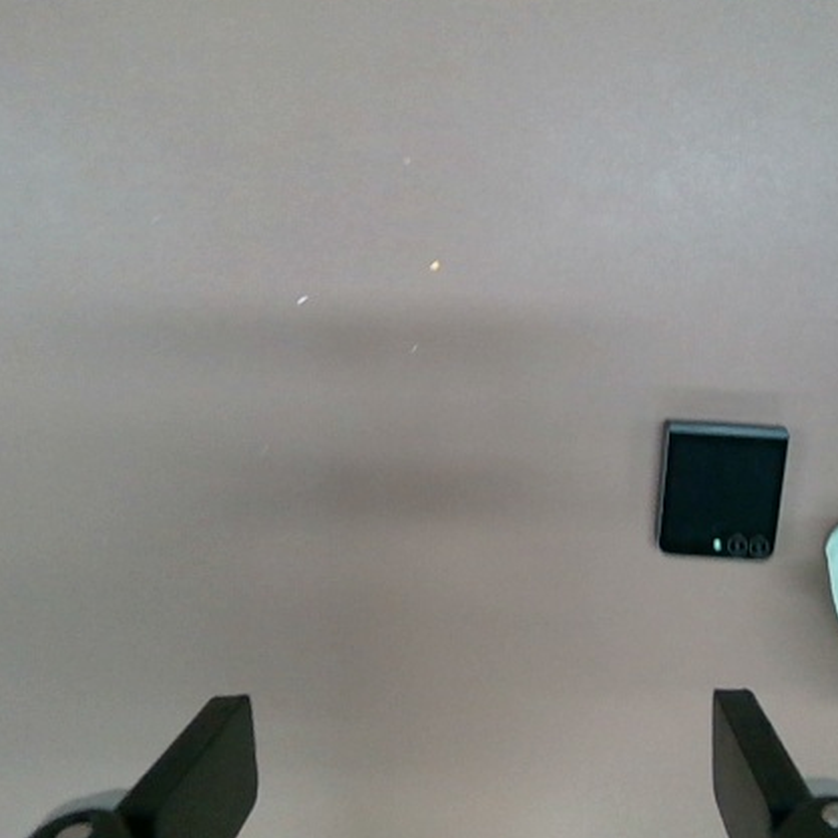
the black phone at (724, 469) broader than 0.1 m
No.
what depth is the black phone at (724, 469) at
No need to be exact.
0.47 m.
